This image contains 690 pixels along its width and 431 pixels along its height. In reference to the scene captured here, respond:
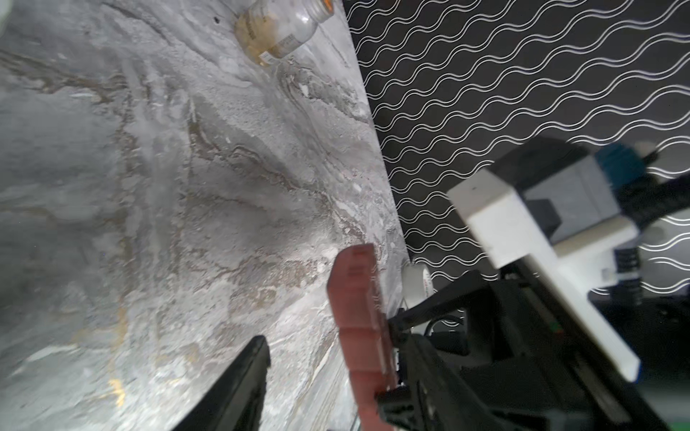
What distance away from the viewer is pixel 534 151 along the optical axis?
94mm

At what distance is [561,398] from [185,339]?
196 millimetres

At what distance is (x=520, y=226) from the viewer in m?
0.089

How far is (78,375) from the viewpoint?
11.6 cm

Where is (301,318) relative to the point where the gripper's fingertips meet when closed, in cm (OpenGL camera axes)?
(-3.9, -6.3, -15.9)

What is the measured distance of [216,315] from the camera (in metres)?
0.177

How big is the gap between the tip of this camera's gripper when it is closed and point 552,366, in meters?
0.092

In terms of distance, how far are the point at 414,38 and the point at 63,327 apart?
69.9 centimetres

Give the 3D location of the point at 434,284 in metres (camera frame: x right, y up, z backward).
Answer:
(0.267, -0.215, -0.674)

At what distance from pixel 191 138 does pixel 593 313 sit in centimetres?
25.2

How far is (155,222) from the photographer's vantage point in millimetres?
155

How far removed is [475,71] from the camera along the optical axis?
1.750ft

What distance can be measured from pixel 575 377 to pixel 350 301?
97 mm

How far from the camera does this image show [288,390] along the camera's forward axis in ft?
0.722

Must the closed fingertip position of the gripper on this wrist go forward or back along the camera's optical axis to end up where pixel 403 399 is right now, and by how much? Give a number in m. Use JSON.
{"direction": "forward", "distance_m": 0.030}

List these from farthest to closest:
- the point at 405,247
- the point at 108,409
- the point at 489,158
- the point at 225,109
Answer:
the point at 405,247 > the point at 489,158 > the point at 225,109 > the point at 108,409

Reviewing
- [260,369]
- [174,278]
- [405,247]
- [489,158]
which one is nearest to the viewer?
[260,369]

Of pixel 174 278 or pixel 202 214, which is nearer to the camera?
pixel 174 278

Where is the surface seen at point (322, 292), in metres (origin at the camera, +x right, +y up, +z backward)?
(-0.020, -0.101, -0.292)

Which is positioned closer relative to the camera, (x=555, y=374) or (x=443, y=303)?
(x=555, y=374)

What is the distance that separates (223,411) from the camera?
0.064m

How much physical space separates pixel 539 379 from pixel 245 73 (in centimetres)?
30.3

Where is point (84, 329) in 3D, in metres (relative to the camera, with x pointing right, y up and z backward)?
(-0.127, -0.060, -0.120)

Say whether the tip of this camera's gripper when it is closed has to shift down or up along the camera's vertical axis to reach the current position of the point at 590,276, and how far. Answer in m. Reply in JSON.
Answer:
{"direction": "up", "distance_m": 0.023}

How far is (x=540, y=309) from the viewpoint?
4.96 inches

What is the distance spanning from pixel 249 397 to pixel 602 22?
0.714 meters

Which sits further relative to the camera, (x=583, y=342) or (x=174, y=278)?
(x=174, y=278)
